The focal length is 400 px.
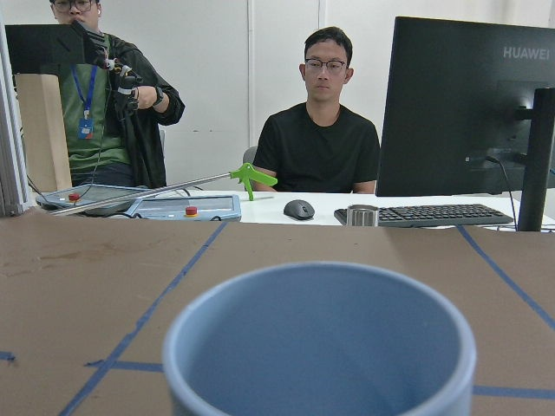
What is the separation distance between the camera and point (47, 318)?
1.316ft

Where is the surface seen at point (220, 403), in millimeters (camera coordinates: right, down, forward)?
(-21, 72, 147)

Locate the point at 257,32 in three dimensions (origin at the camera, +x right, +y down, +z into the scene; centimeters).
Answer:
(-12.6, -106.7, 245.4)

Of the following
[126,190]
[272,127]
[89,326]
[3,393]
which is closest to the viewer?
[3,393]

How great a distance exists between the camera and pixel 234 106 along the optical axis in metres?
2.565

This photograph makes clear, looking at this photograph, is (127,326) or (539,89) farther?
(539,89)

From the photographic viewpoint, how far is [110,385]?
0.307 metres

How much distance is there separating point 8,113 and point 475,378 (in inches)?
30.60

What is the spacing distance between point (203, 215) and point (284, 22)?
5.981 ft

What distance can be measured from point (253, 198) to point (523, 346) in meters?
0.993

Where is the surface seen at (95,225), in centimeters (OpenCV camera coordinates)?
(-31.6, 3.3, 69.5)

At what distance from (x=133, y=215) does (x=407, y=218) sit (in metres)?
0.696

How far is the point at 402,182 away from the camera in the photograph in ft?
2.462

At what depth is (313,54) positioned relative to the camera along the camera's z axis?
1461 mm

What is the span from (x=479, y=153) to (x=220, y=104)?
2029 millimetres

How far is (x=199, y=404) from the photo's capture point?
0.316 feet

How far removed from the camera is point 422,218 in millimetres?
1022

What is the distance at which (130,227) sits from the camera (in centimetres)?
69.1

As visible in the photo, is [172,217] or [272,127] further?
[272,127]

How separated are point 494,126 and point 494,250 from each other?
29.5 centimetres

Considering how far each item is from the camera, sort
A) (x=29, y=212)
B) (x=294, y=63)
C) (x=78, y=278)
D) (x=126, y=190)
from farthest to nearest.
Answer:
(x=294, y=63) > (x=126, y=190) > (x=29, y=212) > (x=78, y=278)

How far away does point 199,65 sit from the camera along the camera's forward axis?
2.525 meters

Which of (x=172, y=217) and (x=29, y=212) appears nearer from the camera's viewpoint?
(x=29, y=212)
